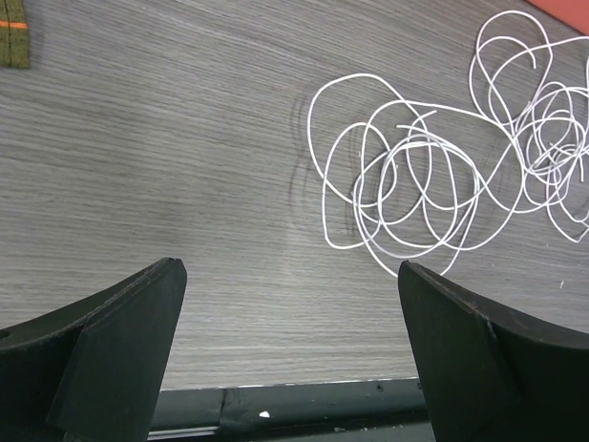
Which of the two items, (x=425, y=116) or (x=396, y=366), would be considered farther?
(x=396, y=366)

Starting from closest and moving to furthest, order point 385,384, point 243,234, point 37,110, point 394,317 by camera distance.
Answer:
1. point 37,110
2. point 243,234
3. point 394,317
4. point 385,384

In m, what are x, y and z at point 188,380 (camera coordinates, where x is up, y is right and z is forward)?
(-0.103, -0.068, 0.240)

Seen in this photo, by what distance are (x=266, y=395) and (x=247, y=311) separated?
8.0 cm

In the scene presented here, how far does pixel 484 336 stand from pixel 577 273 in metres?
0.404

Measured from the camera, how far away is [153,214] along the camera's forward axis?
219 millimetres

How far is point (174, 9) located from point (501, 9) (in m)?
0.259

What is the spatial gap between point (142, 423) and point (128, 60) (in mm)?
180

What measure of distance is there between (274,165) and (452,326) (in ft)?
0.550

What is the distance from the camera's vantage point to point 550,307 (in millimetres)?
382

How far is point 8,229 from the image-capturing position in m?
0.193

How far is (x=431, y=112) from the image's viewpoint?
0.281 metres

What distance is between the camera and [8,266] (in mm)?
195

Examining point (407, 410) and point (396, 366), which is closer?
point (396, 366)

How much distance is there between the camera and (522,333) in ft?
0.245

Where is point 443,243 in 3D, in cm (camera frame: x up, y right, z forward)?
(-1.9, 12.2, 30.4)

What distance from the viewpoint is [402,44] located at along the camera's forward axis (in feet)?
0.884

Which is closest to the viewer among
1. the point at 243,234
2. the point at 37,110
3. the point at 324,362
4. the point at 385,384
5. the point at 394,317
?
the point at 37,110

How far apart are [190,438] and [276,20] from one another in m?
0.283

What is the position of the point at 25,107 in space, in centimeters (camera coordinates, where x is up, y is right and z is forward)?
(5.7, -13.5, 18.9)

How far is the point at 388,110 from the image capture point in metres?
0.272

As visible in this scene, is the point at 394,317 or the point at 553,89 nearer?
the point at 394,317

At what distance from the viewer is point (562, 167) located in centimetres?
35.8
